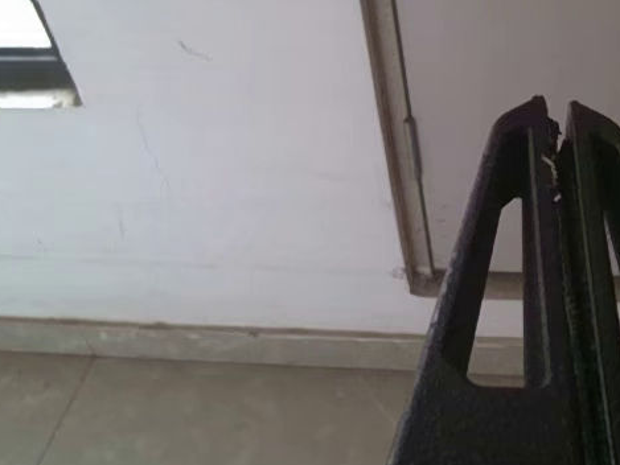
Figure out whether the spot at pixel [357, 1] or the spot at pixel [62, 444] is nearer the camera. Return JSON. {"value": "spot at pixel [357, 1]"}
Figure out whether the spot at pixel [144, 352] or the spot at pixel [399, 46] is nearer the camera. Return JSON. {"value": "spot at pixel [399, 46]"}
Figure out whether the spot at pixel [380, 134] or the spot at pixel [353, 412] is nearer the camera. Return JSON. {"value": "spot at pixel [380, 134]"}
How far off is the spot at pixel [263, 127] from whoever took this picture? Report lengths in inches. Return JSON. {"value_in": 46.9}
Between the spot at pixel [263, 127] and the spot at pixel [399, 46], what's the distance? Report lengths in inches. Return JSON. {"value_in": 8.9}
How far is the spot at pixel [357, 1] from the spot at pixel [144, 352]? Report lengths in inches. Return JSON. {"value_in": 32.8}
